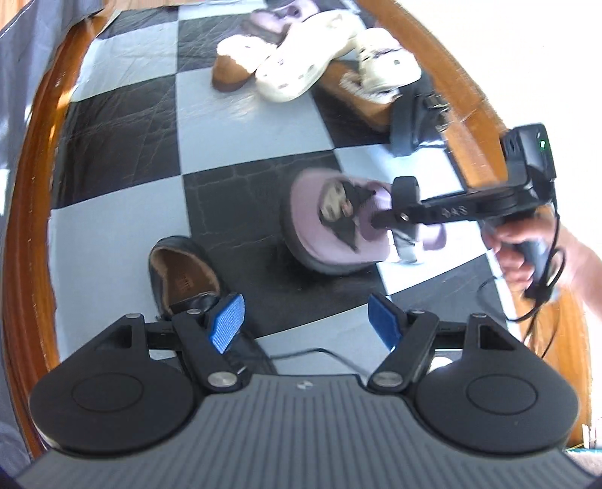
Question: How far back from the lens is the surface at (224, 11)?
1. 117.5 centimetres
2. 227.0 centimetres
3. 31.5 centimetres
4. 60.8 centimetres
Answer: 4. 60.8 centimetres

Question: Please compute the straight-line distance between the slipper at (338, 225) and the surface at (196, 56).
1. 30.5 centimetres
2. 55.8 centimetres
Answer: 2. 55.8 centimetres

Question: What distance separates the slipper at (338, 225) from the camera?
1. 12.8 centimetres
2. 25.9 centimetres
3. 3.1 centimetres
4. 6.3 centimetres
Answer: 2. 25.9 centimetres

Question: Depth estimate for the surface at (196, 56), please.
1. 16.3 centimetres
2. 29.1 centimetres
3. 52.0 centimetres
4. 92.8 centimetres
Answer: 3. 52.0 centimetres

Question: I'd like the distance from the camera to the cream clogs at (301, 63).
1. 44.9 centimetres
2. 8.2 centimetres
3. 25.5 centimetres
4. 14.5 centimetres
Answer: 1. 44.9 centimetres

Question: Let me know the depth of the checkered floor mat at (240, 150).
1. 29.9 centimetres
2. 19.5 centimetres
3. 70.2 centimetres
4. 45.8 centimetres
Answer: 4. 45.8 centimetres

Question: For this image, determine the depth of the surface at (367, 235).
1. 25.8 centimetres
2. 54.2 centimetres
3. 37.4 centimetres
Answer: 1. 25.8 centimetres

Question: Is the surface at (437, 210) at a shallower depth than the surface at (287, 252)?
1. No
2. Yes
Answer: 2. Yes

